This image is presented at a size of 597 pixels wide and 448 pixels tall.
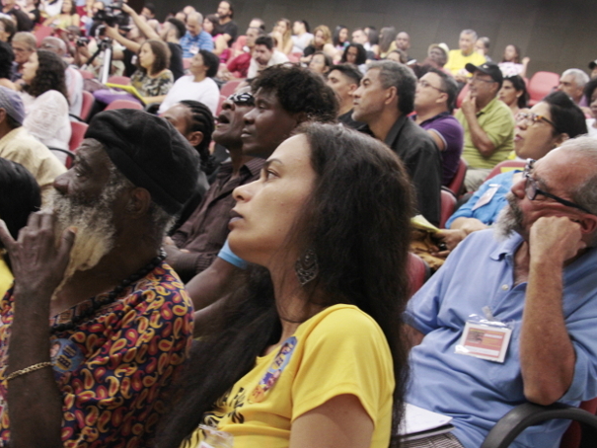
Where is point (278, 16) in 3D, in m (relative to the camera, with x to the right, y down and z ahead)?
(-0.41, -4.35, 13.93)

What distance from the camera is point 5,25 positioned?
8.41 m

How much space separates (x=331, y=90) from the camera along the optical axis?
2.67 meters

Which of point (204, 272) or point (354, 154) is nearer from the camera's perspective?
point (354, 154)

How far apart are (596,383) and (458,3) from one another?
11596mm

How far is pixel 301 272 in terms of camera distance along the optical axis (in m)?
1.16

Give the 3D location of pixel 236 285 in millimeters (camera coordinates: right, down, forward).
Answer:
(-136, 134, 1452)

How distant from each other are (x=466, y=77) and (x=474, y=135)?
4072 millimetres

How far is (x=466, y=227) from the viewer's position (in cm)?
283

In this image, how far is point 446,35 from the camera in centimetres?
1232

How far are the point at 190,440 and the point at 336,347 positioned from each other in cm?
40

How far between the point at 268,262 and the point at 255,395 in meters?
0.23

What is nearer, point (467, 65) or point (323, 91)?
point (323, 91)

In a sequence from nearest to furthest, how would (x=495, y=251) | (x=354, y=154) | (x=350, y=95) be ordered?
1. (x=354, y=154)
2. (x=495, y=251)
3. (x=350, y=95)

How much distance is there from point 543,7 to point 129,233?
1135 centimetres

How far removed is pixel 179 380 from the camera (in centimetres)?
131

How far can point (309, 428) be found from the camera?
3.21ft

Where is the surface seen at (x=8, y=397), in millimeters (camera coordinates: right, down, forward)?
(-541, 323, 1246)

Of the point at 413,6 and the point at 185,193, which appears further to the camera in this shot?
the point at 413,6

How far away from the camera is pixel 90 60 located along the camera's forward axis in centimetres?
858

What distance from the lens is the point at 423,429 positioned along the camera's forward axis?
1486 millimetres

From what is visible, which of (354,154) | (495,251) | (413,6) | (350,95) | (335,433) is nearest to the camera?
(335,433)

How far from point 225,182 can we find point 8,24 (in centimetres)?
692
